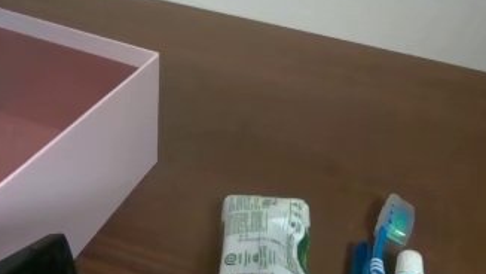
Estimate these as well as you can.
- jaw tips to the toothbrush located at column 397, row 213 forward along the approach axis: 8.0 in
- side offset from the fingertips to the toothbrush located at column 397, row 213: 2.5 in to the right
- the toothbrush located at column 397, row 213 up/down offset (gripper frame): 6.1 in down
